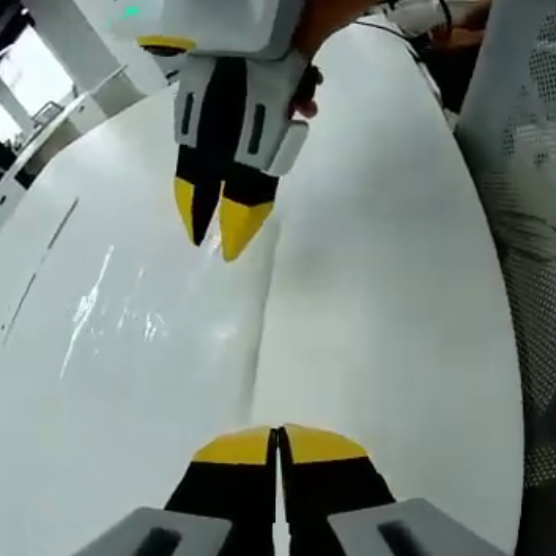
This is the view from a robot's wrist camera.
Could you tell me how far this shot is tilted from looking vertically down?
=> ~41 degrees.
